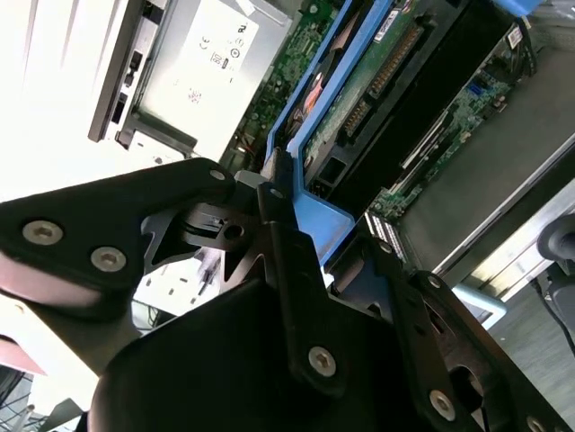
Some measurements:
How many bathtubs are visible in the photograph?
There are no bathtubs visible in the photograph.
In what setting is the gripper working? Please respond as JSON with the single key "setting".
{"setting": "inside an opened computer or electronics case"}
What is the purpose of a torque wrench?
A torque wrench is used to tighten a fastener to a specified torque.
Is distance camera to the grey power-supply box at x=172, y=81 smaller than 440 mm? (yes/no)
yes
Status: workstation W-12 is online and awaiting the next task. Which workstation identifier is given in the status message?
W-12
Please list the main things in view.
Black gripper, blue bracket, green circuit boards, labelled metal box, grey panel
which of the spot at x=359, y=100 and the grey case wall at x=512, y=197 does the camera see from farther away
the grey case wall
